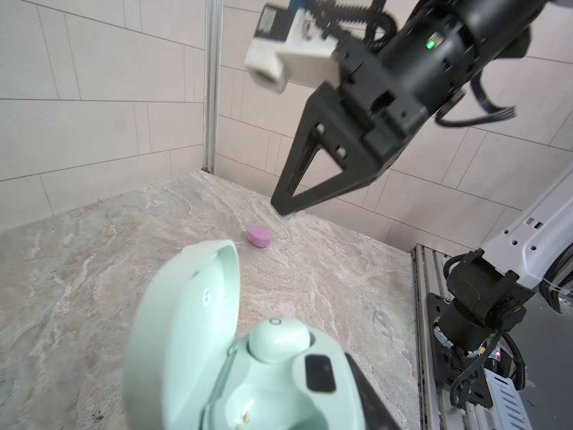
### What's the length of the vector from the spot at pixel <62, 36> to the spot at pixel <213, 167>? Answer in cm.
Approx. 49 cm

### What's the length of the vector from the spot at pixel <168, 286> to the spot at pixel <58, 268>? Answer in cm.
Approx. 47 cm

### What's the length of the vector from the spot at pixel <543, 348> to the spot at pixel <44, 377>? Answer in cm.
Approx. 77 cm

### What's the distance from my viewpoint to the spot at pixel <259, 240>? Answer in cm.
Approx. 52 cm

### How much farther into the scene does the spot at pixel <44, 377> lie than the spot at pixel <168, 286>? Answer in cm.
Approx. 20 cm

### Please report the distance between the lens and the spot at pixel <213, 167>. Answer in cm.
Approx. 89 cm

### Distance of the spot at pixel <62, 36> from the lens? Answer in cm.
Approx. 44 cm

